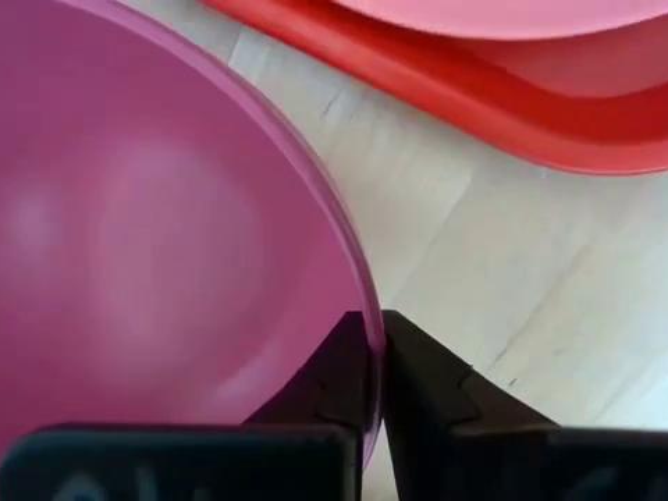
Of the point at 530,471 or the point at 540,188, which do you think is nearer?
the point at 530,471

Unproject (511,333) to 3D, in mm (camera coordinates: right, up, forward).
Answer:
(71, -33, 184)

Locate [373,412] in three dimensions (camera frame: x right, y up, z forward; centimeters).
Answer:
(0.8, -3.1, 8.8)

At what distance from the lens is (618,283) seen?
17.4 centimetres

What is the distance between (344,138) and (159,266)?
0.264ft

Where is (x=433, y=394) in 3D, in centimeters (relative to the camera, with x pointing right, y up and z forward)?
(1.4, -2.1, 6.6)

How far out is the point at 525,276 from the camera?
17.7 cm

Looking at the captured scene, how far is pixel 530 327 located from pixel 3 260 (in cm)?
18.8

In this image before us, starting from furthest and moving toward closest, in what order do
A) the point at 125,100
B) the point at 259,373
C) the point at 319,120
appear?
the point at 319,120, the point at 259,373, the point at 125,100

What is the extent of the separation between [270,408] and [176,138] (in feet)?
0.28

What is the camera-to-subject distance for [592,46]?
0.15 meters

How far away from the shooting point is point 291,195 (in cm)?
11.2

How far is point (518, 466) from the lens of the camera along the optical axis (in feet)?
0.13

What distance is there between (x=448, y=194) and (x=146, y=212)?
10.6 centimetres

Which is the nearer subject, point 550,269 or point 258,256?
point 258,256

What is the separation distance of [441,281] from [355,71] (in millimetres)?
86

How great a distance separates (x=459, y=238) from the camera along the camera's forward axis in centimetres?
17.5

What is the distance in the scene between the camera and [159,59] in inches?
3.82

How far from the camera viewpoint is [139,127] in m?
0.12

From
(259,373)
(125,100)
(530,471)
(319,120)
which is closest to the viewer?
(530,471)

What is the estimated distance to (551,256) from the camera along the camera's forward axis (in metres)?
0.17

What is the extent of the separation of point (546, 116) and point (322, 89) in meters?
0.07

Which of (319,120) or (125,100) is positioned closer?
(125,100)
